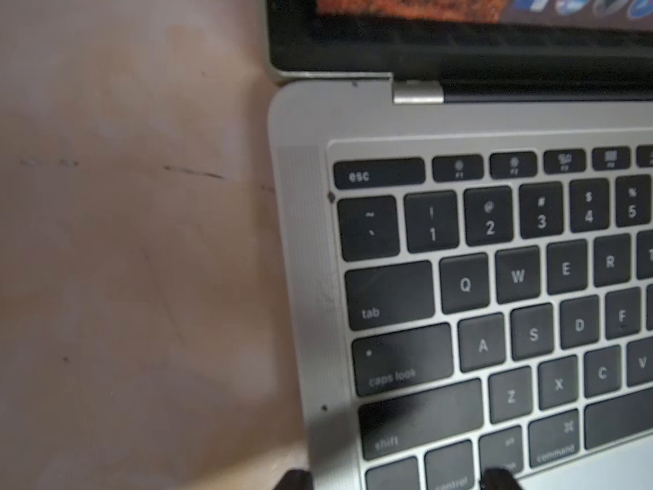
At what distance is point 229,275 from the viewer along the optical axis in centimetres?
11.3

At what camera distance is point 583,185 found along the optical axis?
11.8cm

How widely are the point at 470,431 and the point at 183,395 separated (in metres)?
0.09

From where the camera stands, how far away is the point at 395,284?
0.11 m

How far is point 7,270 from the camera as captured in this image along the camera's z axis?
0.351 feet

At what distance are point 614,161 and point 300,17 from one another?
0.354 ft

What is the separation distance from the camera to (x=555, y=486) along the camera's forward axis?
4.82 inches

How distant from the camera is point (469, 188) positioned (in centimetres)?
11.3

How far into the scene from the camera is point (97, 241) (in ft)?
0.36

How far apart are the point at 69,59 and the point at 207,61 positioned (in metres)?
0.03

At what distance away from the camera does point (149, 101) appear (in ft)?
0.36

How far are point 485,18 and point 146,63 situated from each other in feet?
0.28

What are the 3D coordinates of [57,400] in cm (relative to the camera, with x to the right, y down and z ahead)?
(-6.7, 3.7, 10.9)

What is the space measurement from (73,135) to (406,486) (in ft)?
0.42

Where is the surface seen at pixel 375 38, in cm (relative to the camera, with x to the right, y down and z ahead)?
(1.3, -4.6, 9.6)

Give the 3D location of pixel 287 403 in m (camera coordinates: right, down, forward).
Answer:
(-0.011, 0.044, 0.115)

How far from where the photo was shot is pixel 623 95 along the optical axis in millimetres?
119

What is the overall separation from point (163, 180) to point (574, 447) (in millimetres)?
154
